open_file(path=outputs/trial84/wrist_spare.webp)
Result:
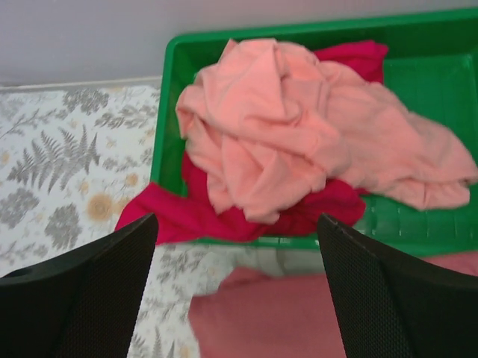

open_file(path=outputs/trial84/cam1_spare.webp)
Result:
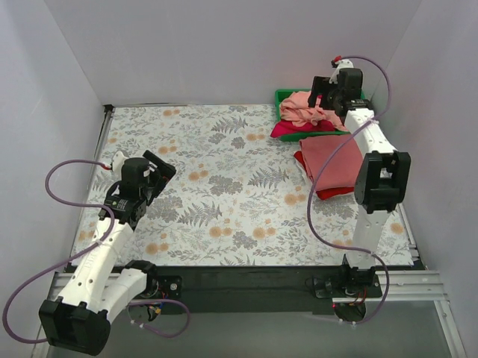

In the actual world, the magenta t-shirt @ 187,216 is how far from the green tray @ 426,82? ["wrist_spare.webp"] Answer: about 32.0 centimetres
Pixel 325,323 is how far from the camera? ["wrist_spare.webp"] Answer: about 23.5 centimetres
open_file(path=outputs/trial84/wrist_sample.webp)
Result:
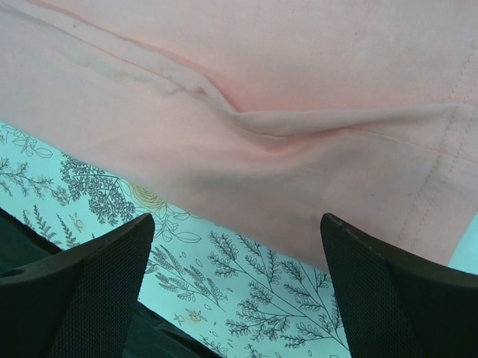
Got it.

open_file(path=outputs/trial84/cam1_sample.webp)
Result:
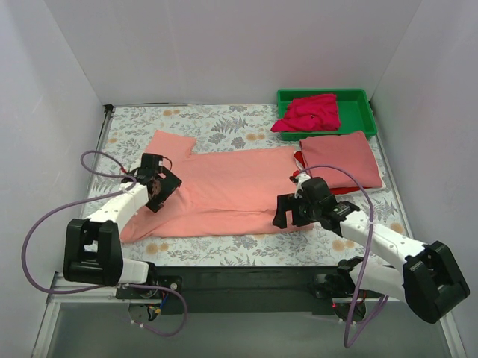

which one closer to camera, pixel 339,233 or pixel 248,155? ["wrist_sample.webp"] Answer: pixel 339,233
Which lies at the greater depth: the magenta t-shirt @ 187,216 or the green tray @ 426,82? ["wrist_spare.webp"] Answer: the green tray
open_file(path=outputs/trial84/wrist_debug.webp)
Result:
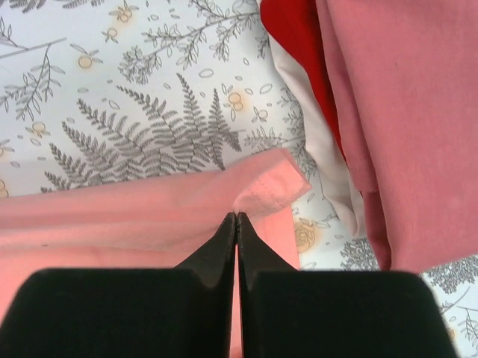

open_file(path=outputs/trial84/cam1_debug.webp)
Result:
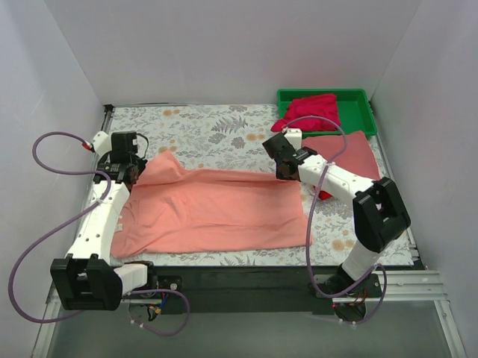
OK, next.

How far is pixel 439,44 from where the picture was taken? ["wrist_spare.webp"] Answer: about 33.1 centimetres
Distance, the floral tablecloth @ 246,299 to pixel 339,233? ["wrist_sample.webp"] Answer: about 11.2 centimetres
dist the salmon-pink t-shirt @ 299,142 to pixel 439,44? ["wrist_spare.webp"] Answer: about 22.8 centimetres
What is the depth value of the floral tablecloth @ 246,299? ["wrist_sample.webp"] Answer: about 20.6 centimetres
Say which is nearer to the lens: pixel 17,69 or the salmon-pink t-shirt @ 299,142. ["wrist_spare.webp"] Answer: the salmon-pink t-shirt @ 299,142
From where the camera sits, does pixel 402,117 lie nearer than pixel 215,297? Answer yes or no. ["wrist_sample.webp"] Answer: yes
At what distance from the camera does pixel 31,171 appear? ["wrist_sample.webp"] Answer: about 26.1 centimetres
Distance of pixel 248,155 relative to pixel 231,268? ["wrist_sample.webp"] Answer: about 8.4 centimetres
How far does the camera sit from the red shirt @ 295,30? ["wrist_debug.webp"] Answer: about 16.6 centimetres
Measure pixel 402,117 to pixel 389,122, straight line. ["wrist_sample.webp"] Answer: about 0.6 centimetres
